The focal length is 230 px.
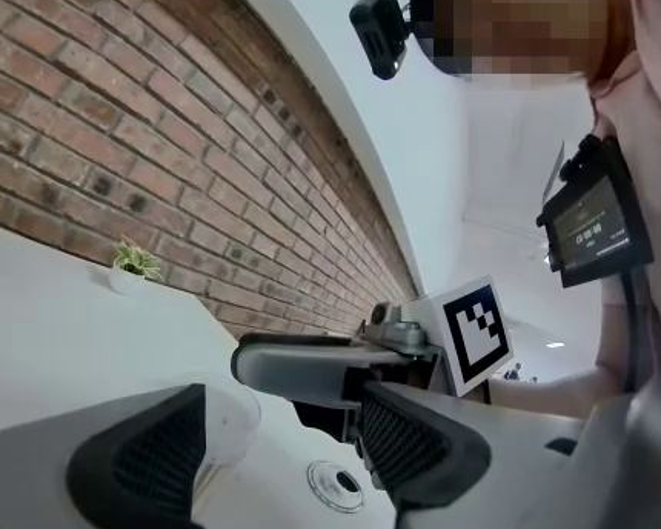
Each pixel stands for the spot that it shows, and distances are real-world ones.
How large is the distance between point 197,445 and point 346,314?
1325 millimetres

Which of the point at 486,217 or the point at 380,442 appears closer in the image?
the point at 380,442

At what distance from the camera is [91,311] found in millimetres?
196

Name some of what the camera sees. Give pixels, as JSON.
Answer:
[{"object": "small round lid", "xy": [332, 485]}]

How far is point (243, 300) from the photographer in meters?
0.679

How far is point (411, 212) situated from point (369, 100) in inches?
28.65

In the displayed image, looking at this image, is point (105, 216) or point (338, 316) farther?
point (338, 316)

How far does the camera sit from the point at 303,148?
2.262 feet

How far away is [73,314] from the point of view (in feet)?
0.539

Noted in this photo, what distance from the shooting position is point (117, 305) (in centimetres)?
25.2

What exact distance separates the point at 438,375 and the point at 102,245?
1.798 feet

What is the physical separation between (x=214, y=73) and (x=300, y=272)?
683mm

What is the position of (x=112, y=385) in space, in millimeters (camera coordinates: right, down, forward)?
(-189, 110, 135)

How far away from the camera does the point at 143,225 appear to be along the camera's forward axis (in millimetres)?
379

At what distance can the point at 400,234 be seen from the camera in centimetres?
139.5

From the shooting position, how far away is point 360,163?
884 millimetres

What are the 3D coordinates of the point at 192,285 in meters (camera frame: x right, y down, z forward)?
(-0.346, 0.052, 0.517)

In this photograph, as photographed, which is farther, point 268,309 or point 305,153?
point 268,309
